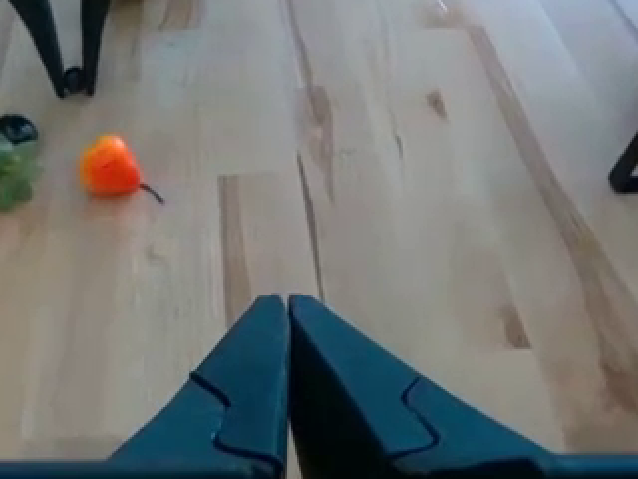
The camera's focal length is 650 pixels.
Taking depth into account, what's the distance between the spot at pixel (391, 184) and the spot at pixel (270, 442) (centimeters)? Answer: approx. 28.9 centimeters
Note to self: check how much farther the spot at pixel (132, 354) is from the camera than the spot at pixel (264, 362). Answer in centimeters. Answer: approx. 19.9 centimeters
Which is at a greater distance from the camera, the spot at pixel (284, 380) or the spot at pixel (128, 340)? Answer: the spot at pixel (128, 340)
Could you estimate how far the spot at pixel (270, 442) is from the camera (centimeters)? Answer: approx. 6.2 centimeters
What is the Euclidean distance between the spot at pixel (132, 354) and the spot at pixel (264, 362) (centimeters)? Answer: approx. 21.5 centimeters
